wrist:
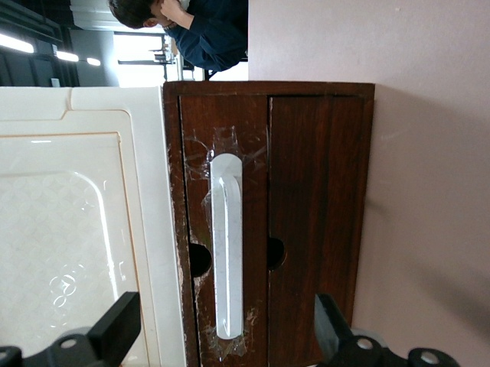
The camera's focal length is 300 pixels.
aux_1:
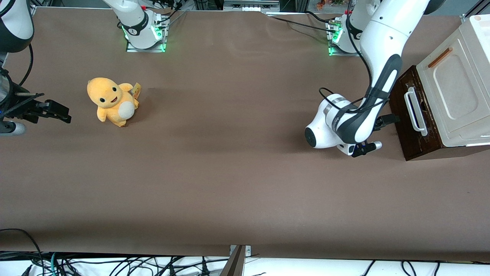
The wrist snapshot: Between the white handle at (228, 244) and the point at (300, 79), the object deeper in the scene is the point at (300, 79).
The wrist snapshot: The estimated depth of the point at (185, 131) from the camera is 26.2 centimeters.
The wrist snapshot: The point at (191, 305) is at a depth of 31.4 centimeters.
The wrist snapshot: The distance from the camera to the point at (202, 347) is 33.2 centimeters.
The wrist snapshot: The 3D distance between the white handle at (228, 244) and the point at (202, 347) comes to 14.7 centimeters.
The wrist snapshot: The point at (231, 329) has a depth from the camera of 29.4 centimeters.
